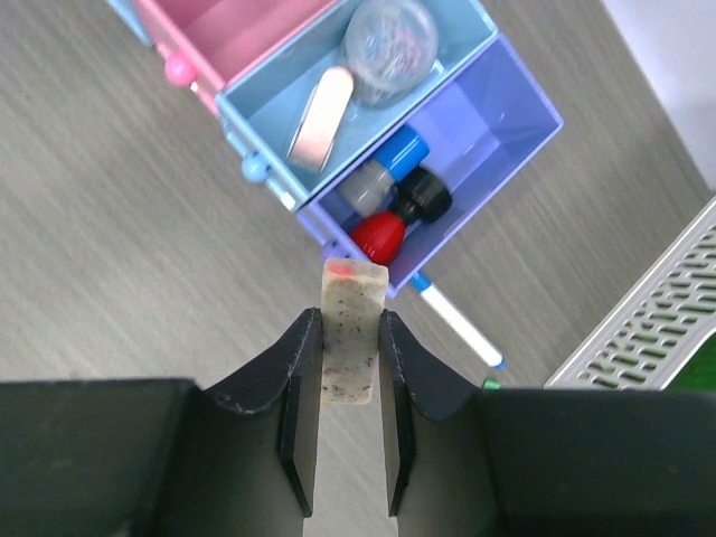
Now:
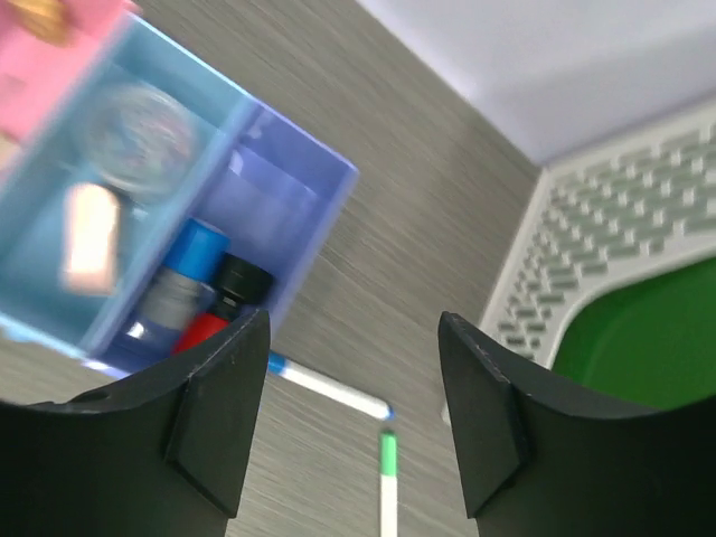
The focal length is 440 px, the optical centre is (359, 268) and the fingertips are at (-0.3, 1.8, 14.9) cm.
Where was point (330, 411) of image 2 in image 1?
[450, 341]
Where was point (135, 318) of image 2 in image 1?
[337, 191]
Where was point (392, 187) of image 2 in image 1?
[566, 162]
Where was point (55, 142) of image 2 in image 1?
[328, 24]
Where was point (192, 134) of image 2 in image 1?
[430, 55]
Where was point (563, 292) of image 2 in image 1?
[715, 307]
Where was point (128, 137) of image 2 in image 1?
[380, 39]
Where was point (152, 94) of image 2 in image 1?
[416, 10]
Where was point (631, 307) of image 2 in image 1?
out of view
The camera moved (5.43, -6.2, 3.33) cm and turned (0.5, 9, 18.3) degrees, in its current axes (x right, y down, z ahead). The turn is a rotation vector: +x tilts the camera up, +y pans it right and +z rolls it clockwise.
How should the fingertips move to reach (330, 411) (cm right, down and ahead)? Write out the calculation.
Same point in image 1: (450, 341)
Lens distortion: small
Without the rotation = (450, 341) rotated by (-0.5, -9, -18.3) degrees = (399, 322)
Shift in y = 322 − 411 = -89 px
Pixels from centre = 322 − 268 = 54 px
Depth = (focal length × move down − pixels from centre × move ahead) ÷ shift = (440 × (-6.2) − 54 × 3.33) ÷ (-89) = (-2728 − 179.82) ÷ (-89) = -2907.82 ÷ (-89) = 32.7 cm
Right of the camera = (x − centre x) × depth ÷ focal length = (330 − 359) × 32.7 ÷ 440 = -2.2 cm
Down from the camera = (y − centre y) × depth ÷ focal length = (411 − 268) × 32.7 ÷ 440 = 10.6 cm
From the fingertips = (right, down, depth) − fingertips = (-2.2, 10.6, 32.7) − (-0.3, 1.8, 14.9) = (-1.9, 8.8, 17.8) cm
Between the fingers? no
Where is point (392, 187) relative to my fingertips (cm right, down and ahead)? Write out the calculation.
Same point in image 1: (566, 162)
Lens distortion: small
Without the rotation = (566, 162) rotated by (-0.5, -9, -18.3) degrees = (448, 126)
Shift in y = 126 − 187 = -61 px
Pixels from centre = 126 − 268 = -142 px
Depth = (focal length × move down − pixels from centre × move ahead) ÷ shift = (440 × (-6.2) − (-142) × 3.33) ÷ (-61) = (-2728 − (-472.86)) ÷ (-61) = -2255.14 ÷ (-61) = 37.0 cm
Right of the camera = (x − centre x) × depth ÷ focal length = (392 − 359) × 37.0 ÷ 440 = 2.8 cm
Down from the camera = (y − centre y) × depth ÷ focal length = (187 − 268) × 37.0 ÷ 440 = -6.8 cm
From the fingertips = (right, down, depth) − fingertips = (2.8, -6.8, 37.0) − (-0.3, 1.8, 14.9) = (3.1, -8.6, 22.1) cm
Between the fingers? no
